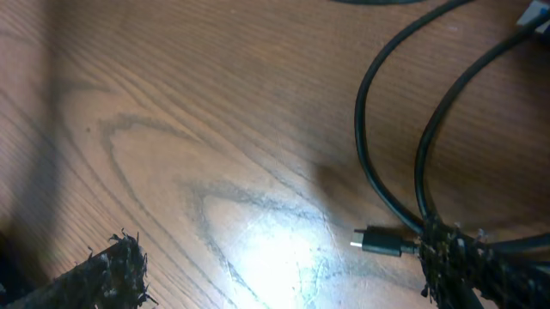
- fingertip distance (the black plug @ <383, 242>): 8.4 cm
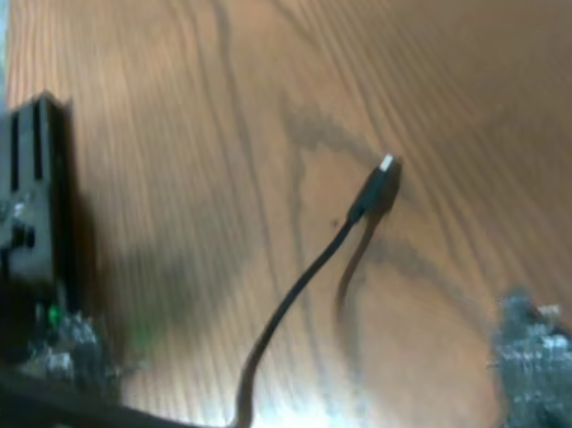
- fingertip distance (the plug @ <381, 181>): 19.2 cm
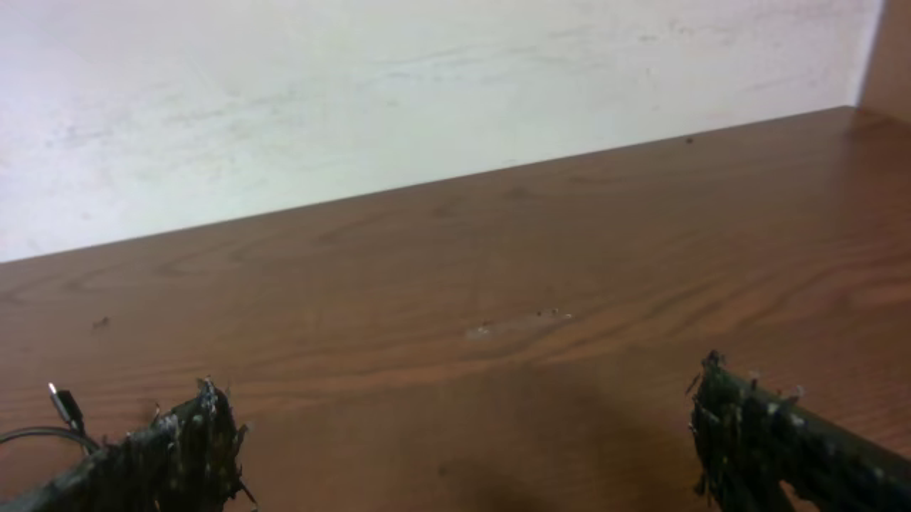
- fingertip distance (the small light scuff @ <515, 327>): 26.6 cm
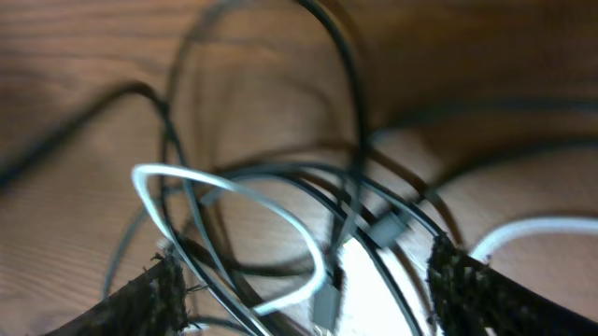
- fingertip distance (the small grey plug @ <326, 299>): 8.2 cm
